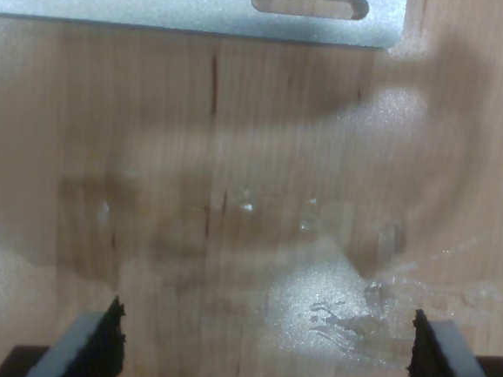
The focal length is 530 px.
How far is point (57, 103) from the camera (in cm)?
15.5
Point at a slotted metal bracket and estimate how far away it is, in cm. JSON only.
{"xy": [199, 13], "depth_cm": 14.9}
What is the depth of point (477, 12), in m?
0.155
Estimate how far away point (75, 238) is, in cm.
16.4
